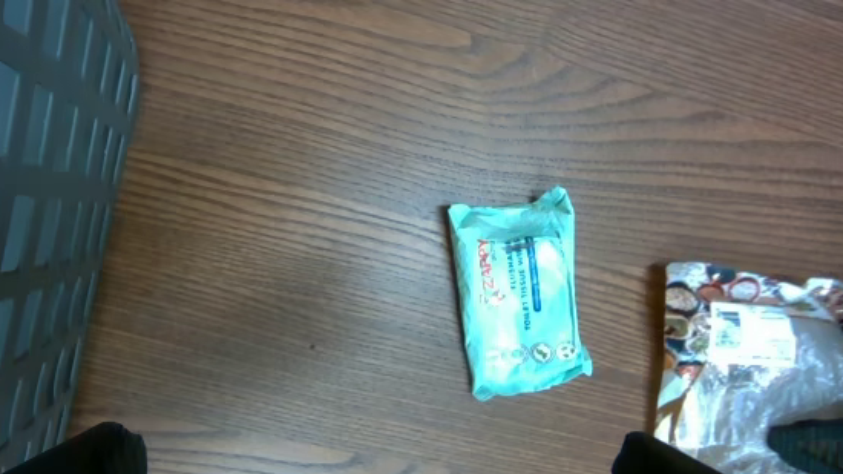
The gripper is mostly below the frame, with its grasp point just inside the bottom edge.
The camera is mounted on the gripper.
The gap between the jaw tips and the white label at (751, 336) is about 14 in.
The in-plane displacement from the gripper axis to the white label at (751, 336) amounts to 10 in to the right and 4 in down.
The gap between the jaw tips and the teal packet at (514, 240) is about 9 in.
